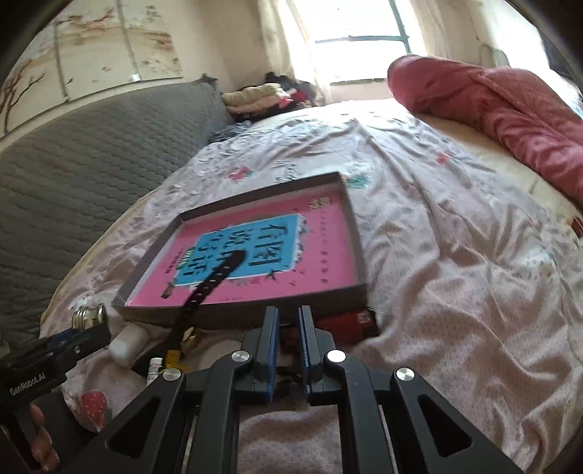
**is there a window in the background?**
yes, there's a bright window at the back of the room.

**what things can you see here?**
a bed with a patterned sheet, a dark-framed pink panel, a grey padded headboard, a red blanket, a folded pile, a window, curtains and black gripper parts

**Is the point at (346, 323) less than 6 cm out from the lens? True or false?**
false

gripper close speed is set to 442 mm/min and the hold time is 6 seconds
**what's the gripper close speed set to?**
442 mm/min

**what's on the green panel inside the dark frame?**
the panel inside the dark frame is pink, not green, and it has a blue patch with dark markings on it.

